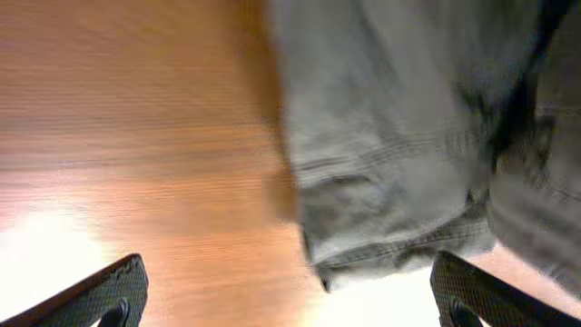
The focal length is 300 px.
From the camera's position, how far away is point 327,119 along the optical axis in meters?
0.206

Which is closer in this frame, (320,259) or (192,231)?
(192,231)

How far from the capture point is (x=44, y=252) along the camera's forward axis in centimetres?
20.1

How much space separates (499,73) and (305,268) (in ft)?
0.721

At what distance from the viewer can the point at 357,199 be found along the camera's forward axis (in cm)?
23.6

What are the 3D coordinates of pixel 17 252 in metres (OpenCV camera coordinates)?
(-0.184, 0.059, 0.196)

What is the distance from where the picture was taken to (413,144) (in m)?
0.227

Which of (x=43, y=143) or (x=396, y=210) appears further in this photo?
(x=396, y=210)

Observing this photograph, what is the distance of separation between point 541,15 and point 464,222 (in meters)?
0.175

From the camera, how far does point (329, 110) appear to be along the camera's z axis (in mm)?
204

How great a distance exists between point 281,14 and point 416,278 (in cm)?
27.0

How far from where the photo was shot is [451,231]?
0.274 metres

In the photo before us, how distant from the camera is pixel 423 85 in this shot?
0.213 m

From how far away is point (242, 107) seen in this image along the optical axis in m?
0.191

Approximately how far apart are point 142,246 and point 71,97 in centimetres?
11.1

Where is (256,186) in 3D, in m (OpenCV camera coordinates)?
(-0.026, 0.016, 0.216)

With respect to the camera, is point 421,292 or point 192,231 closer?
point 192,231

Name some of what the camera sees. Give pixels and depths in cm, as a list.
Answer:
- grey fabric shirt (399, 154): 22.8 cm
